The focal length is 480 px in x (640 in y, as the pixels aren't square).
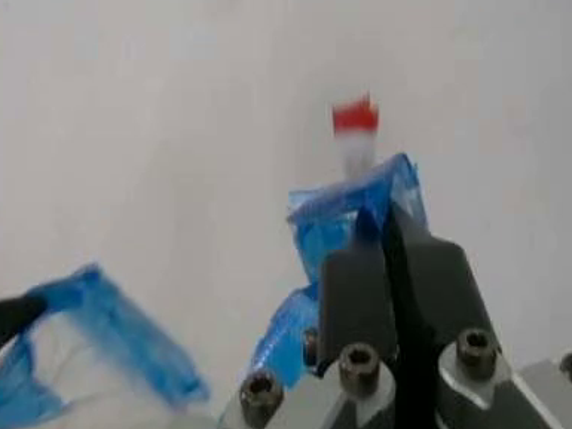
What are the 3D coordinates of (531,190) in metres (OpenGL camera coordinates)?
(0.247, 0.018, -0.465)

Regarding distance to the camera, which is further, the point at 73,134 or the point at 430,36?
the point at 73,134

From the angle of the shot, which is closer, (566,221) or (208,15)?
(566,221)

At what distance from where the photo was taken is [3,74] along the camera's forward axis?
99.2 cm

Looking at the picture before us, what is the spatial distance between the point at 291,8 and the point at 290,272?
10.22 inches

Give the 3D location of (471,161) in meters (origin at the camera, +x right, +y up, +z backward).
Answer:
(0.199, 0.043, -0.500)

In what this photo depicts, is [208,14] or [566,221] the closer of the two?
[566,221]

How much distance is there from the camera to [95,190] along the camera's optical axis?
2.706ft

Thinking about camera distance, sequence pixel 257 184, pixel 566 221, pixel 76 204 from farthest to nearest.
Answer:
pixel 76 204, pixel 257 184, pixel 566 221

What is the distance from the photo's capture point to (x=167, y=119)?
746mm

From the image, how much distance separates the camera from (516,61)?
482mm

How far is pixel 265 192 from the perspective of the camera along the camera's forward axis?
2.103ft

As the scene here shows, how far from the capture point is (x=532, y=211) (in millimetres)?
462

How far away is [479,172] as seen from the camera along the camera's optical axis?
49.5 centimetres

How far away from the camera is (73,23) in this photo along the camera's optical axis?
0.88 m

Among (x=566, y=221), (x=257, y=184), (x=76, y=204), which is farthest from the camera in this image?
(x=76, y=204)

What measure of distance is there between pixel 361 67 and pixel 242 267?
24.9 cm

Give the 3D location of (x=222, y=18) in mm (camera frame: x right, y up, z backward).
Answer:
(-89, 209, -702)

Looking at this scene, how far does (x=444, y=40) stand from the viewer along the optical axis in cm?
52.5

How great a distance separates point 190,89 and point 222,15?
92 millimetres

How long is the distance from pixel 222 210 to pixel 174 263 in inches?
4.04

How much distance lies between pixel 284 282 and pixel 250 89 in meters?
0.20

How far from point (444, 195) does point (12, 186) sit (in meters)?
0.81
